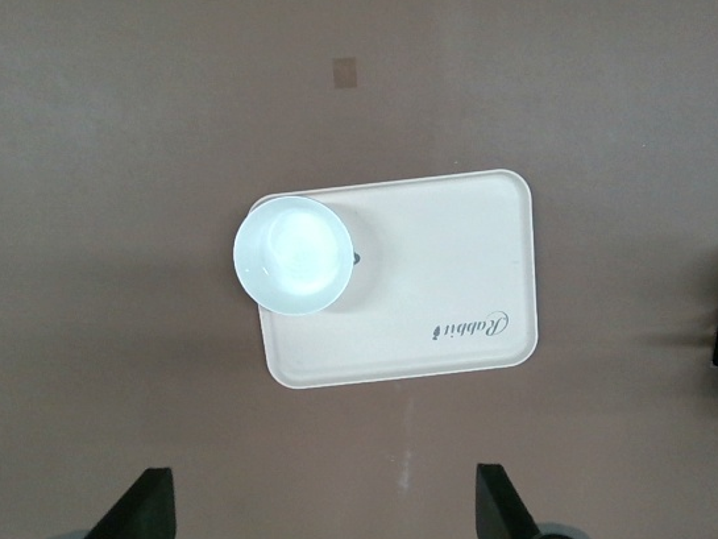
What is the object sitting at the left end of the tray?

It is a white bowl.

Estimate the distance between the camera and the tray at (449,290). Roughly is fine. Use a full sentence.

From the lens, the tray at (449,290) is about 566 millimetres away.

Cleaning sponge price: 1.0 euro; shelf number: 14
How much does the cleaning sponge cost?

1.0 euro

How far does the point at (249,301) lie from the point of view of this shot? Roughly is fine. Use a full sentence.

From the viewpoint of this photo, the point at (249,301) is 569 millimetres away.

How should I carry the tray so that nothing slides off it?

Keep it level with both hands

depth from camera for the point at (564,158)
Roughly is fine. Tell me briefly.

The depth of the point at (564,158) is 544 millimetres.

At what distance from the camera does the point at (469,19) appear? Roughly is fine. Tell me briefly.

The depth of the point at (469,19) is 521 millimetres.

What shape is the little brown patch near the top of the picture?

Roughly rectangular

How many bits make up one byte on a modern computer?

Eight bits

